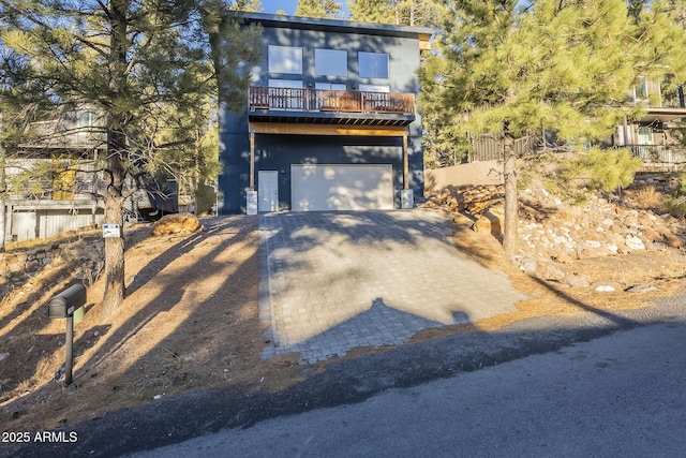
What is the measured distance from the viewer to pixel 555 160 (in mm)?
8609

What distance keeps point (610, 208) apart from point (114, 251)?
1436 cm

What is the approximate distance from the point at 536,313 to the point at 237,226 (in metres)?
9.09

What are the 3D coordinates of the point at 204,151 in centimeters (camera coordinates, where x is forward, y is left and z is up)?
(719, 276, 153)

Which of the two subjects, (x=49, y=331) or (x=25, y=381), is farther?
(x=49, y=331)

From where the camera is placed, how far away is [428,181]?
24.0 m

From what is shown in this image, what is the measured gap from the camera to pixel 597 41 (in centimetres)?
752

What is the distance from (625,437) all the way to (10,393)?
730 centimetres

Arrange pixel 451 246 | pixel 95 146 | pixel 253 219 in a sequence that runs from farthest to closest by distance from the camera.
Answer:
pixel 253 219
pixel 451 246
pixel 95 146

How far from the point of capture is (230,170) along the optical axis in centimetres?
1617

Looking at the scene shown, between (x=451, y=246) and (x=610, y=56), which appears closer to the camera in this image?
(x=610, y=56)

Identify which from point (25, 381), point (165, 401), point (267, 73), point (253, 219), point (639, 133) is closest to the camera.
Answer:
point (165, 401)

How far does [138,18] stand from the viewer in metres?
6.06

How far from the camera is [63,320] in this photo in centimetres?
774

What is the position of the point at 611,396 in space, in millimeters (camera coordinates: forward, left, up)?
(3273, -2429, -1513)

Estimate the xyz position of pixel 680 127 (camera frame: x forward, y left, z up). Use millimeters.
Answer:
(9055, -8436, 2548)

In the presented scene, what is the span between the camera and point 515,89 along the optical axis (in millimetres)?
7848

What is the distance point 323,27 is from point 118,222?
14.0 meters

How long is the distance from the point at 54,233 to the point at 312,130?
38.6ft

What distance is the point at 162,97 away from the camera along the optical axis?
5.95 meters

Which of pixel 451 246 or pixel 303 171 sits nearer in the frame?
pixel 451 246

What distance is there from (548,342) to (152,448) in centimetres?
455

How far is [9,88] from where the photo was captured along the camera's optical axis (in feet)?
17.5
